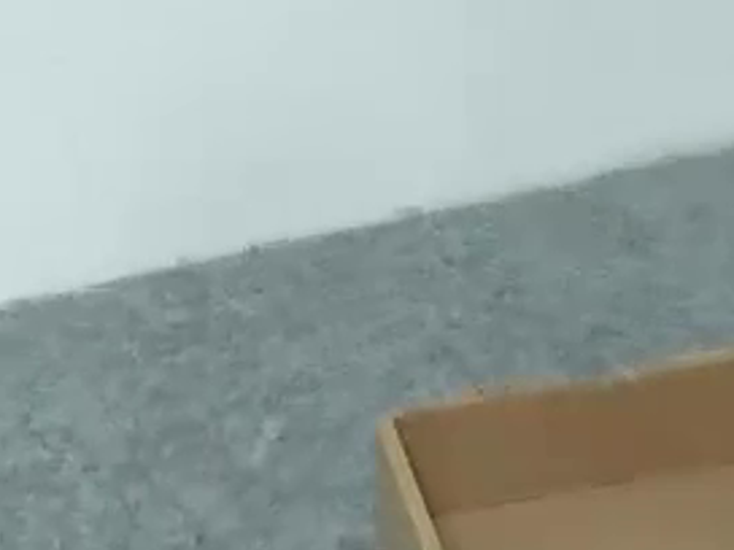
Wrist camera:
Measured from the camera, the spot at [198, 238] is 20.5 inches away.
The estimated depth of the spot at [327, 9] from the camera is 19.2 inches.
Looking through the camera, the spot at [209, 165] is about 19.9 inches away.
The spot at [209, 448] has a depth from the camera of 16.0 inches.
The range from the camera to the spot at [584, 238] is 20.3 inches.
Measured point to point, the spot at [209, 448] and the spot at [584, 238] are 7.6 inches apart.
